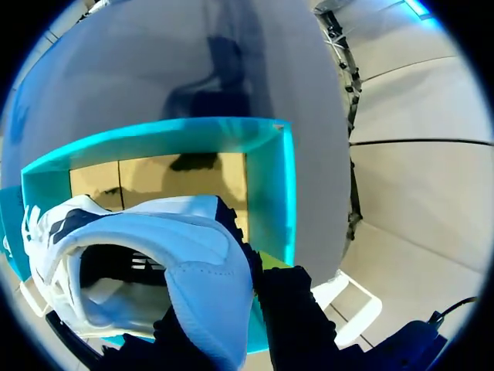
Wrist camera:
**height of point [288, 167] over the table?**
0.141 m

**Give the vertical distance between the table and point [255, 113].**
0.000 m

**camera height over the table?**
0.253 m

